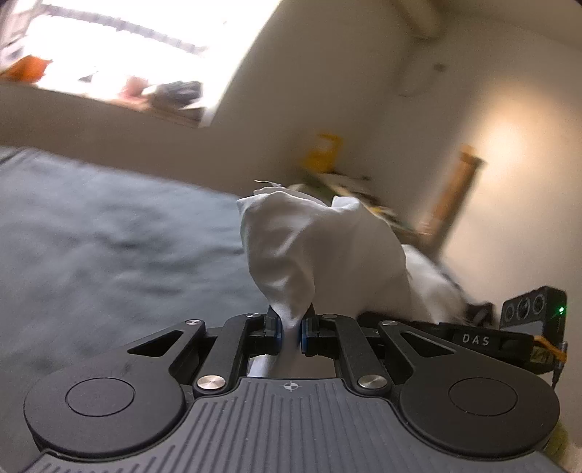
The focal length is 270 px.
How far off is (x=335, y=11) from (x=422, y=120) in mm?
988

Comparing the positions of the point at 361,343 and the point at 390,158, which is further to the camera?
the point at 390,158

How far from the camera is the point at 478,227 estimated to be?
1376 millimetres

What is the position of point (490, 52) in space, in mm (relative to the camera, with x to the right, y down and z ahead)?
(1470, -1379, 1238)

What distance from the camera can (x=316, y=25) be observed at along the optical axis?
131.6 centimetres

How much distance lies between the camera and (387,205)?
1808mm

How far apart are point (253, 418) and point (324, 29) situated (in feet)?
6.267

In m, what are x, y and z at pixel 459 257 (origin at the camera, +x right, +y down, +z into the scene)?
(1.029, 0.113, 1.445)

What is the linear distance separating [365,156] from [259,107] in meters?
0.926

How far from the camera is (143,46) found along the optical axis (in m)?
1.403

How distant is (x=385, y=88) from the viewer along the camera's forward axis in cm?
183.9

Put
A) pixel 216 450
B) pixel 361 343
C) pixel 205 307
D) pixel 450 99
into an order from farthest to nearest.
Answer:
pixel 450 99, pixel 205 307, pixel 361 343, pixel 216 450

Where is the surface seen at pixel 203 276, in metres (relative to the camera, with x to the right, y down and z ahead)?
(-0.185, 0.078, 0.549)

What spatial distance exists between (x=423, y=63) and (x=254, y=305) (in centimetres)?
221.3

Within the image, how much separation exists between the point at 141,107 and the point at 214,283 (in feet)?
4.073

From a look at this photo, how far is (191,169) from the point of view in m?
1.513

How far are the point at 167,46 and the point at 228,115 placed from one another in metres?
0.906

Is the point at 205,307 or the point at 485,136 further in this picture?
the point at 485,136

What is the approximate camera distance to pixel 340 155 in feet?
6.383

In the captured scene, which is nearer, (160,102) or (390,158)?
(160,102)

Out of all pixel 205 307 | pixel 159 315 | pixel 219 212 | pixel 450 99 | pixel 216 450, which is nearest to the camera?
pixel 216 450

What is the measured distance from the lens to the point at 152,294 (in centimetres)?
43.0

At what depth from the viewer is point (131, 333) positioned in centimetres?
33.9
